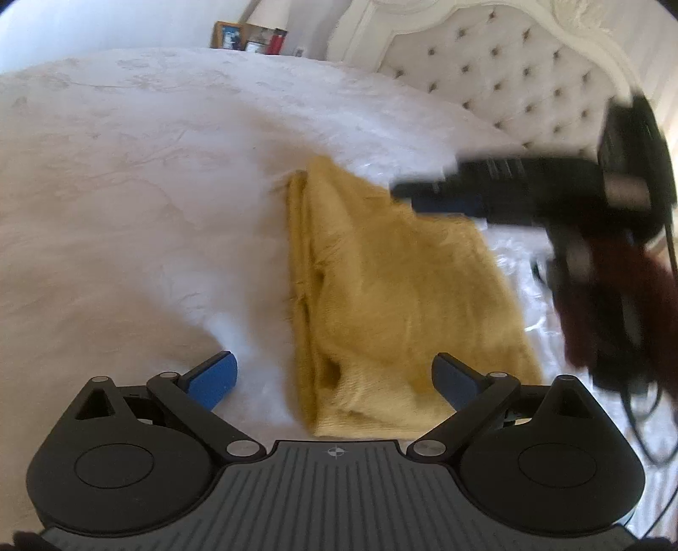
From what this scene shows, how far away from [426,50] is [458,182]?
1.219 m

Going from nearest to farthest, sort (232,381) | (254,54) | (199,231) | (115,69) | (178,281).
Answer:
(232,381), (178,281), (199,231), (115,69), (254,54)

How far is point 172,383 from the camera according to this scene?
85mm

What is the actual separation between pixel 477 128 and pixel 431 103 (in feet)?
0.588

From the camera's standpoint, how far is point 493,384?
8.5cm

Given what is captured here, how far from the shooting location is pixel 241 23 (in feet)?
3.368

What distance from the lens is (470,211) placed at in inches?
6.03

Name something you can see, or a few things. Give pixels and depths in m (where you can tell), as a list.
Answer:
- small yellow knitted garment (403,305)
- big white bed (126,178): 0.171 m
- padded headboard (508,76): 0.868 m

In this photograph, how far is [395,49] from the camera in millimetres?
995

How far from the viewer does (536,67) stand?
0.790 meters

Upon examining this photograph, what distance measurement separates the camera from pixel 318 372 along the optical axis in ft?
0.449

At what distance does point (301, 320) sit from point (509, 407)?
0.107 m

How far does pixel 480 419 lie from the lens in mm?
69

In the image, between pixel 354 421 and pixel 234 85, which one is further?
pixel 234 85

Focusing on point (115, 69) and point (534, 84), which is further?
point (534, 84)

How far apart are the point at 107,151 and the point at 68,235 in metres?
0.099

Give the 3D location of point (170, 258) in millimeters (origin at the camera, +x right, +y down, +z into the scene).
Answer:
(-85, -12, 148)

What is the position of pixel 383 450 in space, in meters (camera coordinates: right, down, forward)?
(0.011, 0.036, 0.060)
